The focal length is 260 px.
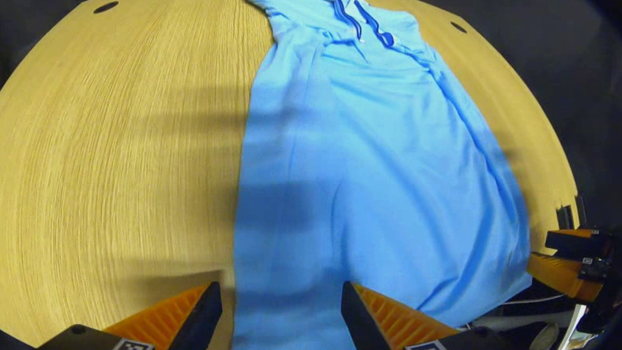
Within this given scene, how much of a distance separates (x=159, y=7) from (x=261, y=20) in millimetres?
209

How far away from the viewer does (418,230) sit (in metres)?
0.20

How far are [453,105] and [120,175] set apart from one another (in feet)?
1.26

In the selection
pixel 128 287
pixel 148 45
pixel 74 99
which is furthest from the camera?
pixel 148 45

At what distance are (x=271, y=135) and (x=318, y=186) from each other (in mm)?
64

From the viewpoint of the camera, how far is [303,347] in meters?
0.14

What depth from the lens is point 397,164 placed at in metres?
0.23

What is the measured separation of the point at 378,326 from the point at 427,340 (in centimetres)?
2.5

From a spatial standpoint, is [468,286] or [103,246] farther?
[468,286]

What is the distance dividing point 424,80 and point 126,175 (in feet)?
1.22

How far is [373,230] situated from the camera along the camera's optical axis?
0.635 feet

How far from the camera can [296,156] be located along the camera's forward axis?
0.20 m

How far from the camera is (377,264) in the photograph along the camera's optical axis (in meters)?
0.18

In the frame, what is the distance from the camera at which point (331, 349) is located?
0.483 feet

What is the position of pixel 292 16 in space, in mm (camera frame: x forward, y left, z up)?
(289, 18, 254)

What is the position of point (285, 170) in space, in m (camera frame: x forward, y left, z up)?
(0.198, 0.020, 0.004)

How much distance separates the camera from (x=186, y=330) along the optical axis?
0.08 m

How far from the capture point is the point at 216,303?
12.4 cm

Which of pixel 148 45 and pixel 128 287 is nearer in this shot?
pixel 128 287

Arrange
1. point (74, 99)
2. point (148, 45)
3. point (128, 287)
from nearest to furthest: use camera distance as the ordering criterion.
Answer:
point (128, 287)
point (74, 99)
point (148, 45)

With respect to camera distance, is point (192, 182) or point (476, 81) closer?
point (192, 182)

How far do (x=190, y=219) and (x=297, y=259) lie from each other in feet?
0.29

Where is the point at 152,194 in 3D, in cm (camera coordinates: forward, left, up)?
(17.3, 12.6, -1.7)
